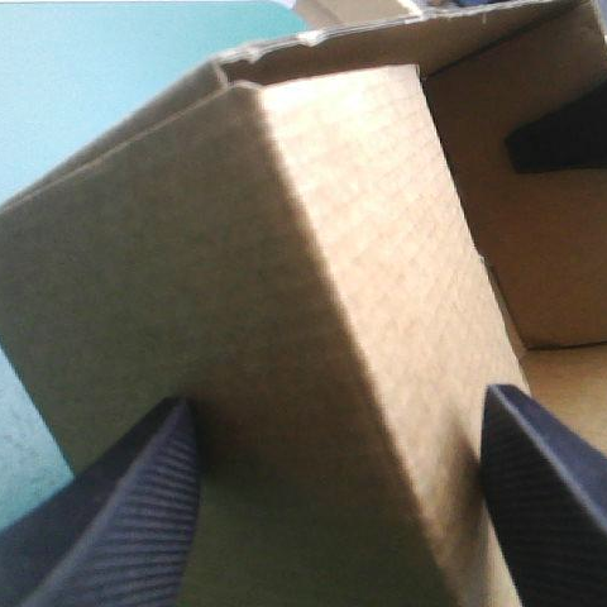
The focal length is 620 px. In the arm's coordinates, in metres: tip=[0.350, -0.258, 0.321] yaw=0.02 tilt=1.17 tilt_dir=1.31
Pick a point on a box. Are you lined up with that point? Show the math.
Box: at (305, 245)
Going straight down, the gripper lands at: (341, 436)
Offset right in the picture ≈ -0.028 m
Offset up in the picture ≈ 0.010 m
Picture right, in the arm's axes = (cos(yaw), sin(yaw)) = (cos(0.02), sin(0.02)) = (1.000, 0.020)
Picture up, in the arm's axes = (-sin(yaw), cos(yaw)) = (-0.020, 1.000)
Move = offset right × picture right + offset up × picture up = -0.028 × (1.000, 0.020) + 0.010 × (-0.020, 1.000) = (-0.028, 0.009) m
New position = tip + move = (0.350, -0.258) + (-0.028, 0.009) = (0.322, -0.249) m
Length of the move = √((-0.028)² + 0.009²) = 0.029 m
Lined up (within 0.02 m)? 0.029 ≥ 0.02, so no
